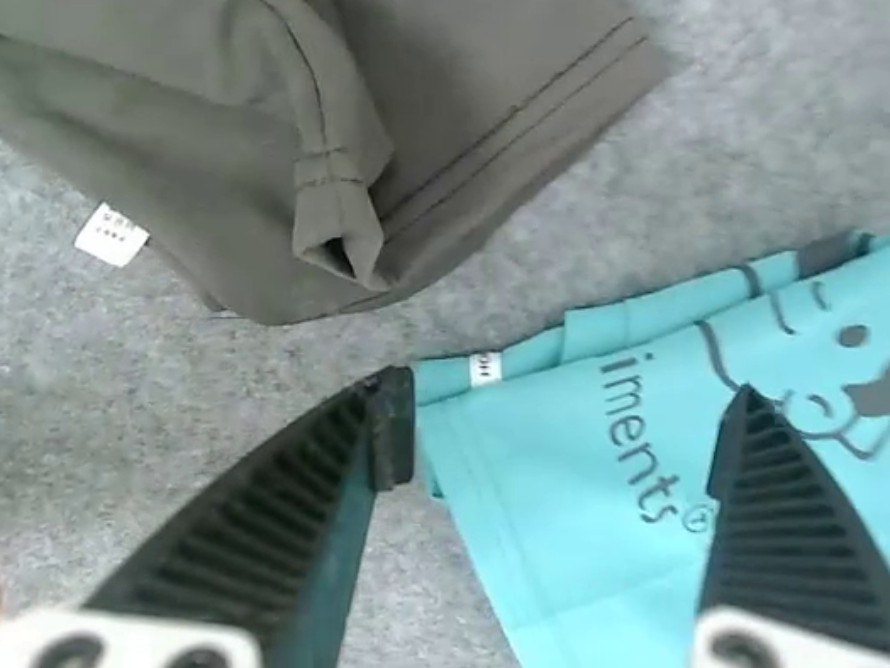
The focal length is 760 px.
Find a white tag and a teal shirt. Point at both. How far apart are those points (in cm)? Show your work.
White tag: pixel (112, 236), depth ≈ 22.8 cm
Teal shirt: pixel (551, 538), depth ≈ 25.8 cm
Gap in the image plane ≈ 16.7 cm
Depth gap = 25.8 - 22.8 = 3.0 cm
Straight-line distance = sqrt(gap in the image plane^2 + depth gap^2) = sqrt(16.7^2 + 3.0^2) = 17.0 cm
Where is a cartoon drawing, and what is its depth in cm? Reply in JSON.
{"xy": [806, 368], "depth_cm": 25.6}
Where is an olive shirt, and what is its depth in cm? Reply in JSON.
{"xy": [163, 46], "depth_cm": 21.1}
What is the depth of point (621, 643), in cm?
27.8
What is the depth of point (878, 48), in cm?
24.0
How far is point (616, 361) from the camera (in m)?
0.247
